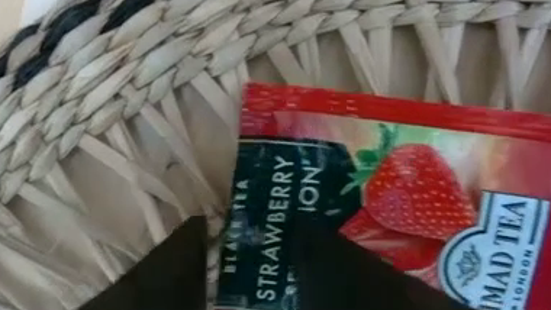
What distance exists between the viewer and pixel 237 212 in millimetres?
102

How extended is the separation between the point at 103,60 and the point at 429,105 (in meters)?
0.067

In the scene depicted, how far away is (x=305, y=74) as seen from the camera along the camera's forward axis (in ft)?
0.328

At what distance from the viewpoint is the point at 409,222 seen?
99 mm

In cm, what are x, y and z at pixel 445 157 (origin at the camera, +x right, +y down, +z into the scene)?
(3.3, 0.0, 9.7)

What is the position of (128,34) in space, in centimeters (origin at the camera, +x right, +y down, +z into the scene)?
(-3.1, -2.5, 9.5)

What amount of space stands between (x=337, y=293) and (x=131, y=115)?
0.055 meters

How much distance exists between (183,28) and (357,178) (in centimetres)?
4.7

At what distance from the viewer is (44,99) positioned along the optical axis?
96mm

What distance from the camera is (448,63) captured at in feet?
0.334

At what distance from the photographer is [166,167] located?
0.102 meters

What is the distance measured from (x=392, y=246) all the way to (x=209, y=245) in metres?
0.039

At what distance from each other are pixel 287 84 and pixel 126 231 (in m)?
0.049

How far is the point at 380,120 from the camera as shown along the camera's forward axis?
3.76 inches

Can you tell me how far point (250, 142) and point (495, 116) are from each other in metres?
0.048

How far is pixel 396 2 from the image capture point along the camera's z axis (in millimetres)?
98

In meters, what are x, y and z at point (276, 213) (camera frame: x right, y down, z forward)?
(0.000, 0.012, 0.101)

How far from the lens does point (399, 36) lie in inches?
3.93

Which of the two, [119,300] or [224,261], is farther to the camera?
[224,261]

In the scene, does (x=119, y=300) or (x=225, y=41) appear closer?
(x=119, y=300)
